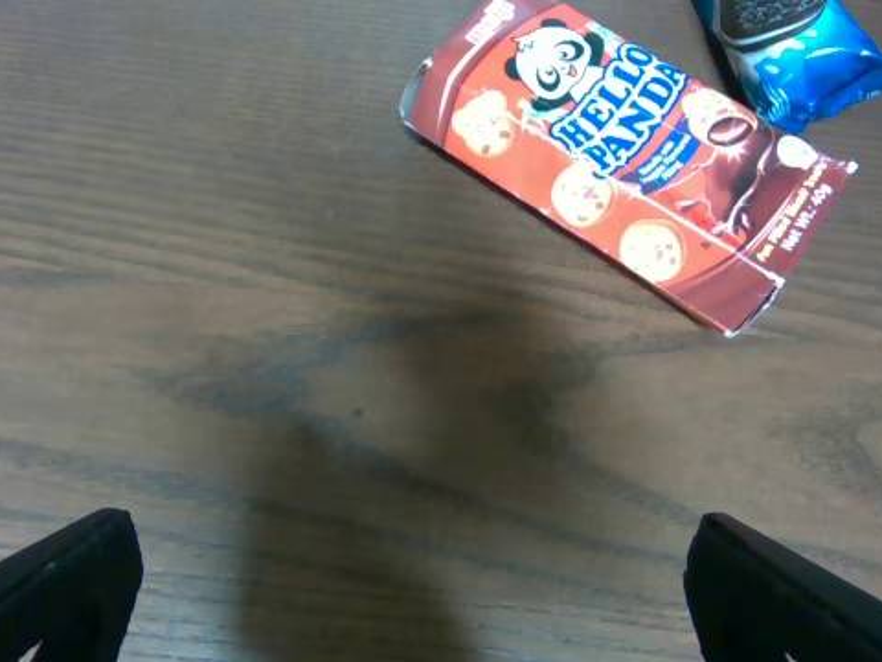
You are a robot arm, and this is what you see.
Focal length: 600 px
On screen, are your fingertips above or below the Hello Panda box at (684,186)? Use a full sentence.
In the shot, the fingertips are below the Hello Panda box at (684,186).
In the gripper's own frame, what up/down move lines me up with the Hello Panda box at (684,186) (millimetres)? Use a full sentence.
The up/down offset of the Hello Panda box at (684,186) from the tool axis, in the gripper frame, is 29 mm up.
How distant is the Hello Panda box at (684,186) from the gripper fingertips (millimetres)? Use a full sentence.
The distance separating the Hello Panda box at (684,186) from the fingertips is 158 mm.
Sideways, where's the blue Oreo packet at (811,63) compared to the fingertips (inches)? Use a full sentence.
Seen from the wrist camera, the blue Oreo packet at (811,63) is offset from the fingertips by 6 in right.
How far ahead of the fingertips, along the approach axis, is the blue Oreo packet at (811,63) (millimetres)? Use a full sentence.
The approach depth from the fingertips to the blue Oreo packet at (811,63) is about 175 mm.
